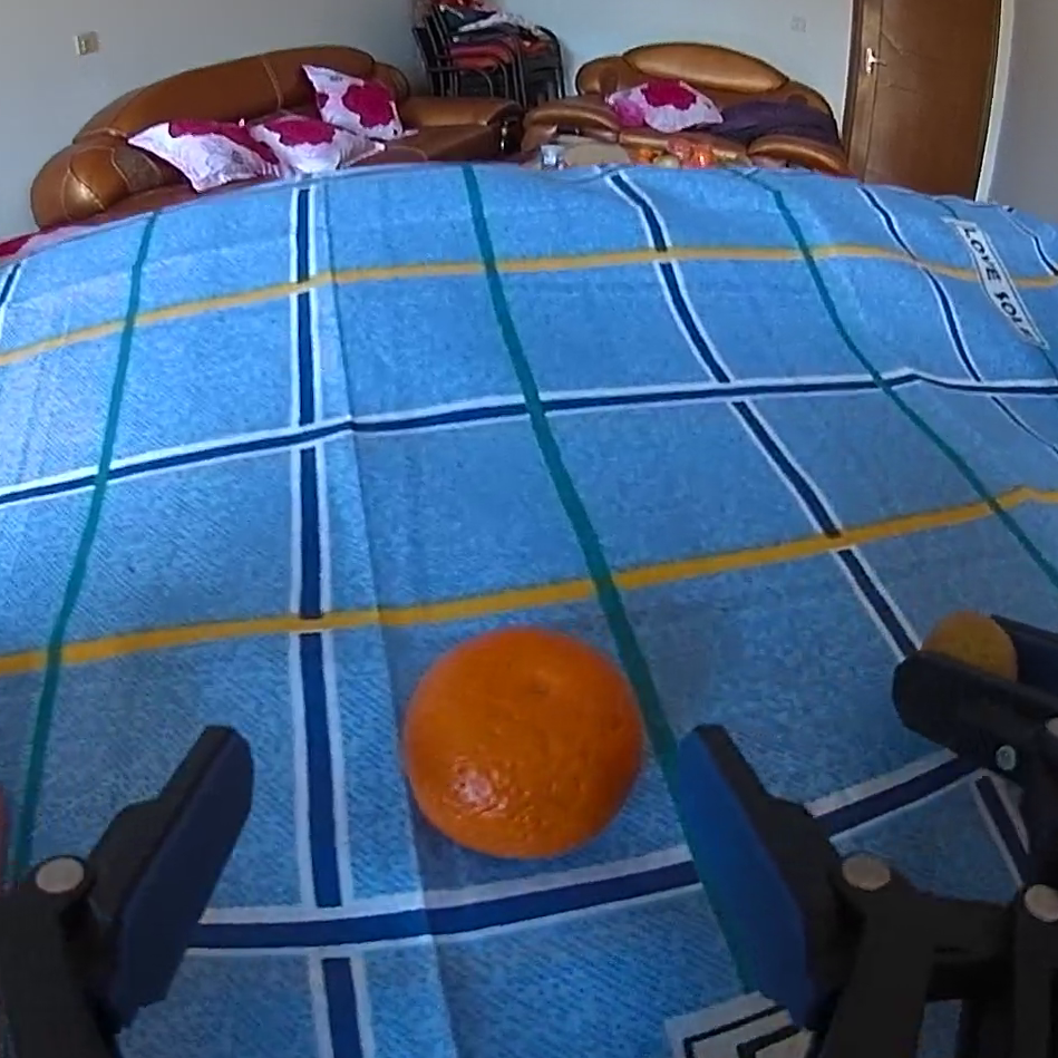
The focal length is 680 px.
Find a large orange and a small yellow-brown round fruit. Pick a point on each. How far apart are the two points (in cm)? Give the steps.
Large orange: pixel (522, 743), depth: about 11.5 cm
Small yellow-brown round fruit: pixel (972, 643), depth: about 12.2 cm
Difference across the image: about 10.6 cm
Depth difference = 12.2 - 11.5 = 0.7 cm
Distance = sqrt(difference across the image^2 + depth difference^2) = sqrt(10.6^2 + 0.7^2) = 10.6 cm
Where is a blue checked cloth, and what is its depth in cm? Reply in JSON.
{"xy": [437, 417], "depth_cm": 22.6}
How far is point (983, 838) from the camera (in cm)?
11.6
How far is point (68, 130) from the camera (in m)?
1.793
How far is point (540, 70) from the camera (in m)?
3.047
